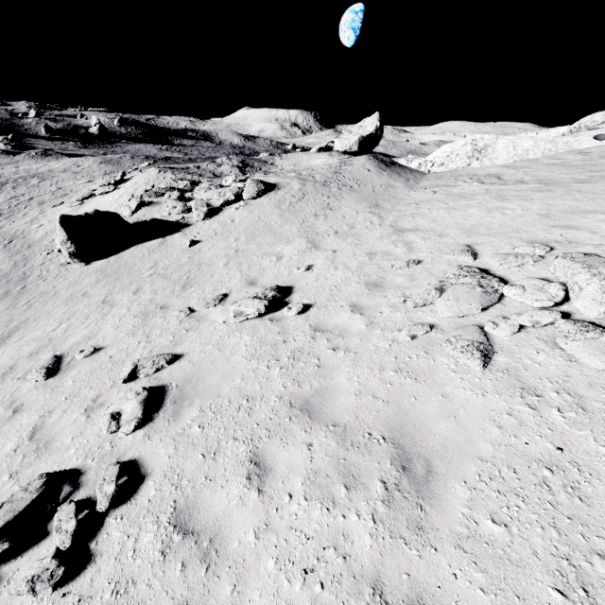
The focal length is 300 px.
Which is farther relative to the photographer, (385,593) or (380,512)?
(380,512)

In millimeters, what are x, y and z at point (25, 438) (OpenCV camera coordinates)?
(-5409, 2654, 5918)

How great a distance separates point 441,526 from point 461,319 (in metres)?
3.77

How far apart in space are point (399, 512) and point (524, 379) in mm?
2669

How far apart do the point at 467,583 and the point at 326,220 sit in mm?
12644

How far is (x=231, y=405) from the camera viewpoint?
5461mm

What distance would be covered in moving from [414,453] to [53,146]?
84.6 metres

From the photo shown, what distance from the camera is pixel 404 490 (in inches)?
139

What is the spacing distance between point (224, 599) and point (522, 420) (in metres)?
4.03

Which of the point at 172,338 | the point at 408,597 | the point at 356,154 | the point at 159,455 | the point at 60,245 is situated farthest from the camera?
the point at 356,154

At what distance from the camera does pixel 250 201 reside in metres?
17.1

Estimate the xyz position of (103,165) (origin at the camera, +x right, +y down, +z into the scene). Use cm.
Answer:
(-2520, -1730, 3831)

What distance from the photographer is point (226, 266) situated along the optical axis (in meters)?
11.7

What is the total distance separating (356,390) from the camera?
501 centimetres

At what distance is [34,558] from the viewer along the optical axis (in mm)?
3930

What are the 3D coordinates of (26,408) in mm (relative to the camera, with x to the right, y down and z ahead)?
(-6120, 2362, 6719)

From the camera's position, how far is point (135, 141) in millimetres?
79938

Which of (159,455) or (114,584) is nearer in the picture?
(114,584)

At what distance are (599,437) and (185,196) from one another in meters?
19.9

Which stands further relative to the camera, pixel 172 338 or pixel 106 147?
pixel 106 147

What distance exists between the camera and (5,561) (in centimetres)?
397

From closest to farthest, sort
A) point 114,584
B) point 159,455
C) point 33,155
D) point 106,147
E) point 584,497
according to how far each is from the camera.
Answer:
1. point 584,497
2. point 114,584
3. point 159,455
4. point 33,155
5. point 106,147

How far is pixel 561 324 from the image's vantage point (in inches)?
194
